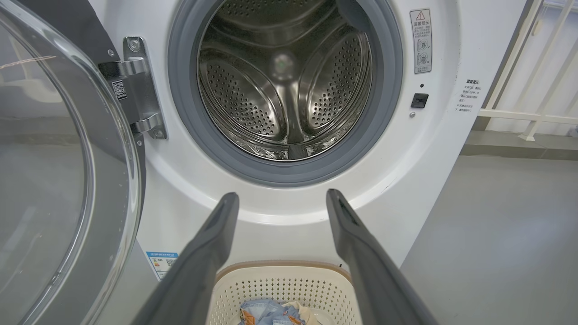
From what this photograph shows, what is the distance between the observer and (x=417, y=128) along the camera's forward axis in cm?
34.7

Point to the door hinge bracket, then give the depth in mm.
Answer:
(140, 85), 274 mm

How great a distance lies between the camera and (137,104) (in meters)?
0.276

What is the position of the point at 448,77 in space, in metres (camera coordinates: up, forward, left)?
(0.114, 0.300, -0.221)

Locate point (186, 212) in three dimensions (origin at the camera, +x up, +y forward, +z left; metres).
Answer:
(-0.093, 0.388, 0.179)

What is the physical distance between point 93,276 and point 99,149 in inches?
4.16

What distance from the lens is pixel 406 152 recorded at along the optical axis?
0.367m

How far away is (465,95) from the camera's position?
0.306 metres

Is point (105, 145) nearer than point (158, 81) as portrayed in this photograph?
Yes

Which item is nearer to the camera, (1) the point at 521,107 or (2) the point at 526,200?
(2) the point at 526,200

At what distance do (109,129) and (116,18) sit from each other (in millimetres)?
166

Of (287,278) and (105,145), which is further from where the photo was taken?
(287,278)

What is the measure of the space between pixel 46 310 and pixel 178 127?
0.774 ft

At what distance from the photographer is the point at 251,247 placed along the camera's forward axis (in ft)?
1.460

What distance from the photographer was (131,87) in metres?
0.259

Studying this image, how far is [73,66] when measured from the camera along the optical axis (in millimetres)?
139

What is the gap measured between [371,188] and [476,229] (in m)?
0.610

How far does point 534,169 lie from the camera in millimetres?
1101
